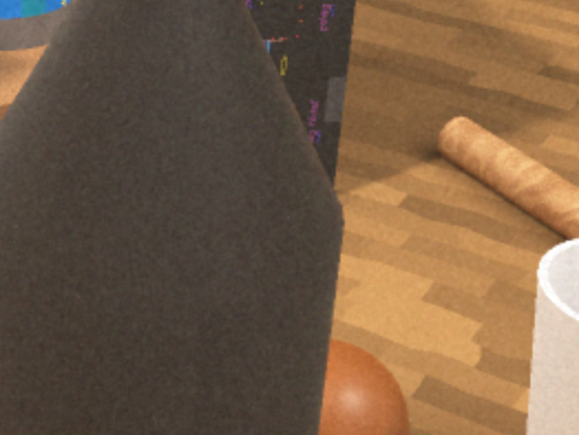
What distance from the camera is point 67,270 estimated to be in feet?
1.066

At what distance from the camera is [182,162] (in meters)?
0.324

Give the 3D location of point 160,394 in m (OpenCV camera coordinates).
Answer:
(-0.027, 0.037, 0.335)

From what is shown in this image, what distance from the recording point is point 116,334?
327 mm

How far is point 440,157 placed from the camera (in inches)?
35.74

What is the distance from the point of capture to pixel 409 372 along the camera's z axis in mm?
721

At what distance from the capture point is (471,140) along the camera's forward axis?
0.879 metres

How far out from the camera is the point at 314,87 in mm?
816

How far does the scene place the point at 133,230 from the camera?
323mm

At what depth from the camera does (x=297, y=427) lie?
0.363 m
